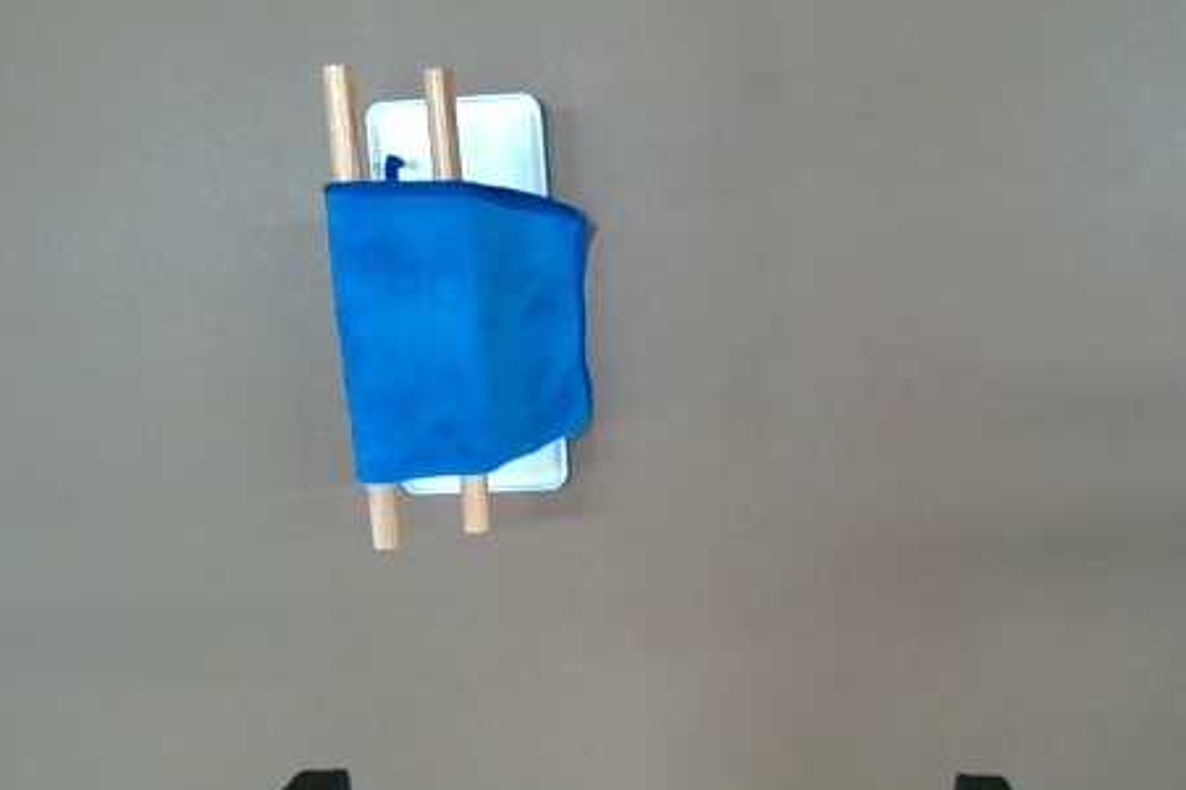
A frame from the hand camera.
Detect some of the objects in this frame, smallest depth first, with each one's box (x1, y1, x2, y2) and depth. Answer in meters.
- wooden stick: [323, 66, 404, 551]; 0.493 m
- wooden stick: [425, 66, 491, 533]; 0.507 m
- blue cloth: [325, 181, 590, 483]; 0.520 m
- white plastic tray: [365, 92, 569, 496]; 0.610 m

